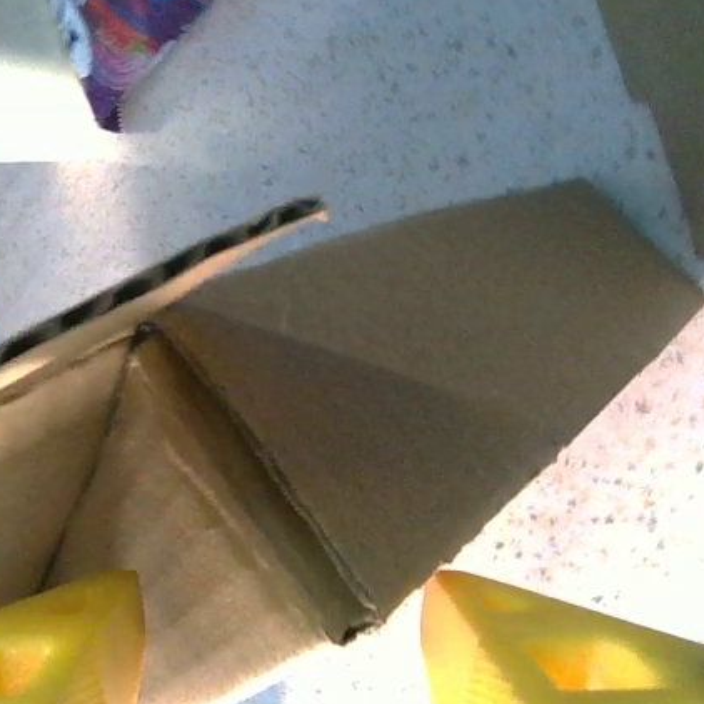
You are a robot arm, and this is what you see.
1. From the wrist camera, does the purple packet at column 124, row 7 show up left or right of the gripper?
left
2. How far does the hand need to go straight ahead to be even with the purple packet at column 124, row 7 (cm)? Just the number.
29.1
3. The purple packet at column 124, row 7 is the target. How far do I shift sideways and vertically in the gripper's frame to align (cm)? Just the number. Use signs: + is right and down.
[-7.5, -8.8]
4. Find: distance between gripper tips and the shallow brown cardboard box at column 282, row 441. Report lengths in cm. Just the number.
2.6
